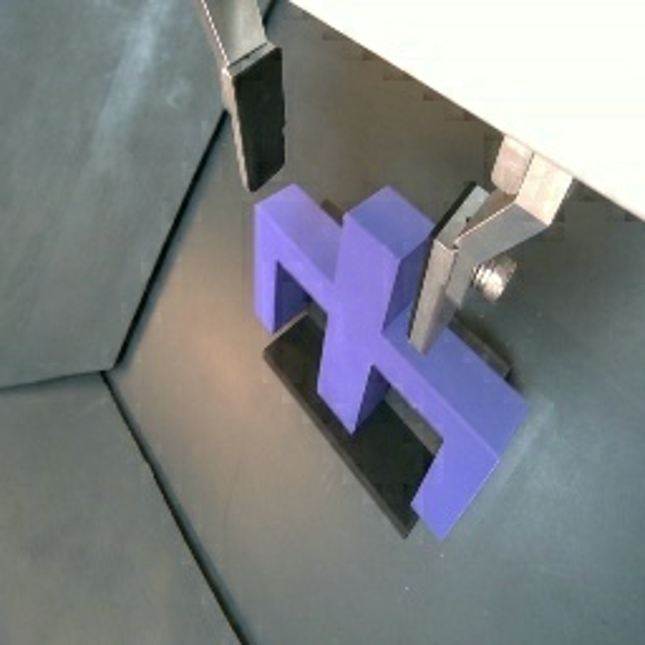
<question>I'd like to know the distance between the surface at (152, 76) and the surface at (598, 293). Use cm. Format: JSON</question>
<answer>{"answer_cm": 32.7}</answer>
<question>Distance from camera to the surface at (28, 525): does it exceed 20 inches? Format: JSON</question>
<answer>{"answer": false}</answer>
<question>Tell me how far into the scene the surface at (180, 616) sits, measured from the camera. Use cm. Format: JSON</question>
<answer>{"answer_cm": 29.0}</answer>
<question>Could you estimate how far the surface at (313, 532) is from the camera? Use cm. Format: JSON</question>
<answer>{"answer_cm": 27.1}</answer>
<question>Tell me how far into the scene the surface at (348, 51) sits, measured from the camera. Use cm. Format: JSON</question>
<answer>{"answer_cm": 28.2}</answer>
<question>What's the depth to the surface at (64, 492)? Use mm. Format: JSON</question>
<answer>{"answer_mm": 327}</answer>
